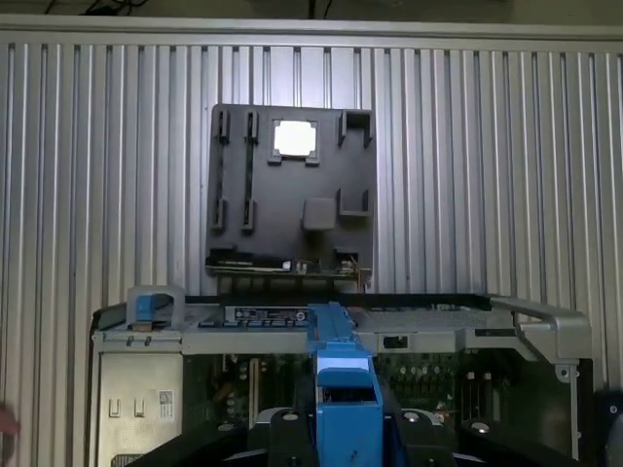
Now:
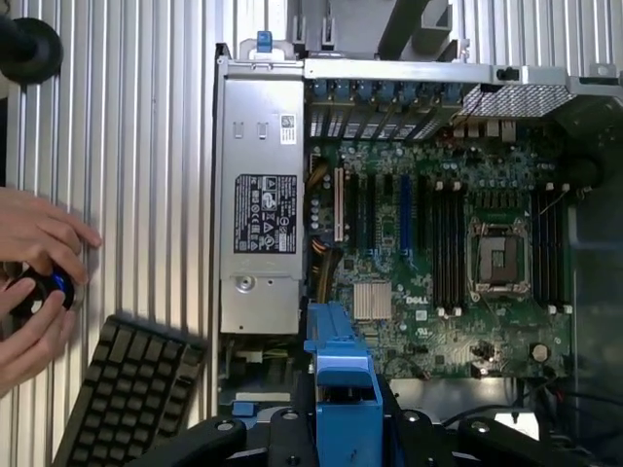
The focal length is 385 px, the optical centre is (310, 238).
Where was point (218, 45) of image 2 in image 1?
[95, 315]
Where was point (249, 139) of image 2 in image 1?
[126, 417]
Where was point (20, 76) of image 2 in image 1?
out of view
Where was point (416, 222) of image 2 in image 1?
hidden
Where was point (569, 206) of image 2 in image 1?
[493, 389]
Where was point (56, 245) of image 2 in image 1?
out of view
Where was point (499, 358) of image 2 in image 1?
out of view
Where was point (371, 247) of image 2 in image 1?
hidden
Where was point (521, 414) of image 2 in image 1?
out of view
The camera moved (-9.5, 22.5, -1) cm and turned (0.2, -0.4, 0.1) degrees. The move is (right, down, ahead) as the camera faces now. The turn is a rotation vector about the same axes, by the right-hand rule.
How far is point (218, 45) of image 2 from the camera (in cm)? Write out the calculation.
Same point in image 1: (95, 315)
Lens distortion: small
Without the rotation = (95, 315) rotated by (-0.2, 0.4, -0.1) degrees = (98, 316)
Shift in y = 316 - 45 = 271 px
Pixels from centre = 316 - 238 = 78 px
Depth = (focal length * move down - pixels from centre * move ahead) / shift = (385 * 22.5 - 78 * (-1)) / 271 = (8662.5 - (-78)) / 271 = 8740.5 / 271 = 32.3 cm
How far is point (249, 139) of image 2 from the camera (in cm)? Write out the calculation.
Same point in image 1: (126, 417)
Lens distortion: small
Without the rotation = (126, 417) rotated by (-0.2, 0.4, -0.1) degrees = (129, 418)
Shift in y = 418 - 139 = 279 px
Pixels from centre = 418 - 238 = 180 px
Depth = (focal length * move down - pixels from centre * move ahead) / shift = (385 * 22.5 - 180 * (-1)) / 279 = (8662.5 - (-180)) / 279 = 8842.5 / 279 = 31.7 cm
